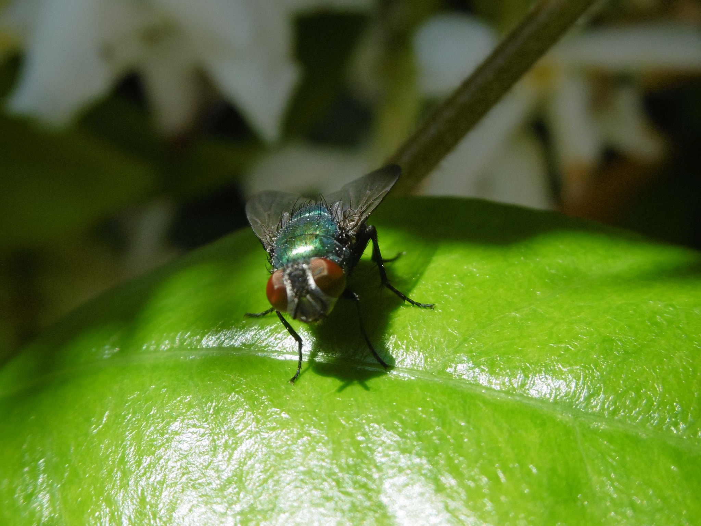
1. What distance is the fly from the camera at? Use inches.
about 1.8 inches
2. The fly at column 319, row 248 and the spot at pixel column 181, row 397: distance? Use inches.
about 0.4 inches
3. Range to the spot at pixel column 90, row 364? Use inches.
about 1.7 inches
4. distance from camera to the spot at pixel column 181, row 397? Use inches.
about 1.6 inches
5. What's the range from the camera to the spot at pixel column 585, row 371? Use inches.
about 1.5 inches
6. Tell me if the spot at pixel column 607, row 449 is beyond 1 inch from the camera. True or false?
true
